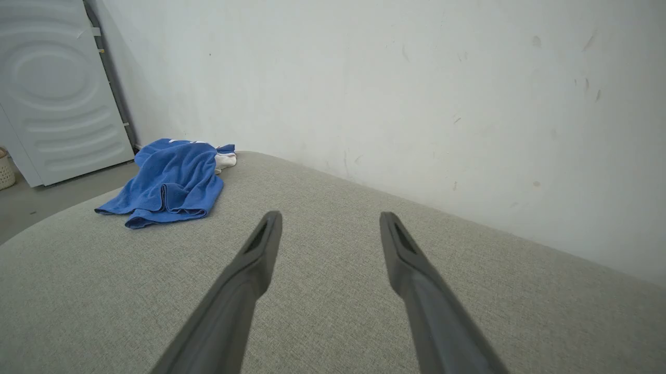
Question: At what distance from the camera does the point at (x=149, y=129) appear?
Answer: approximately 1.339 m

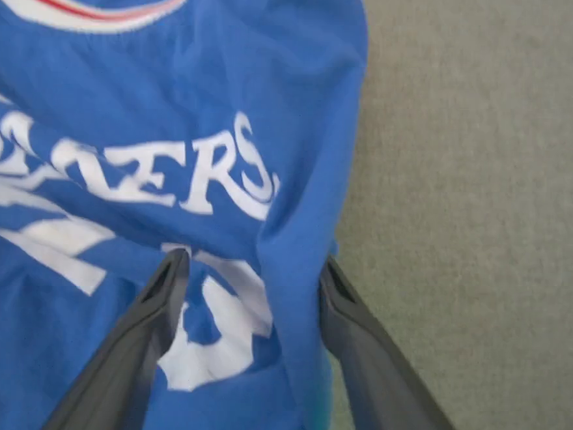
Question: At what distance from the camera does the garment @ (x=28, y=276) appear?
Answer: approximately 0.117 m

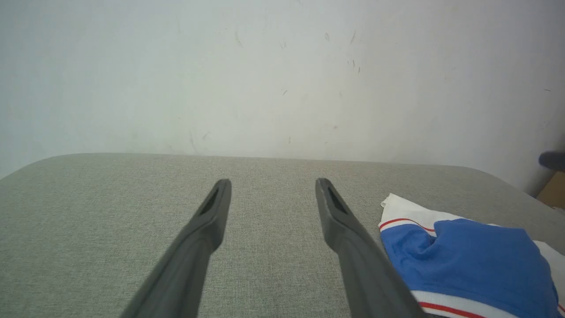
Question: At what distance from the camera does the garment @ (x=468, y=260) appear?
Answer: approximately 0.193 m

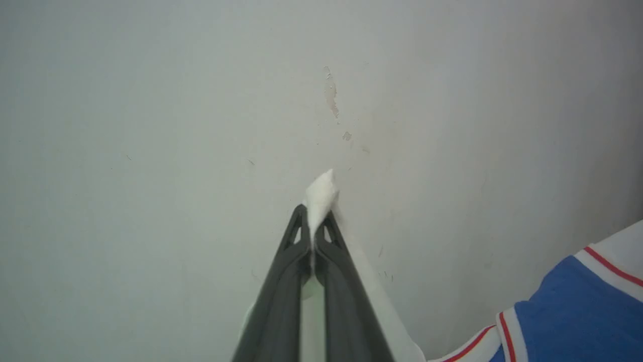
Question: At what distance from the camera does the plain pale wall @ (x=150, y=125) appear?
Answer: approximately 0.399 m

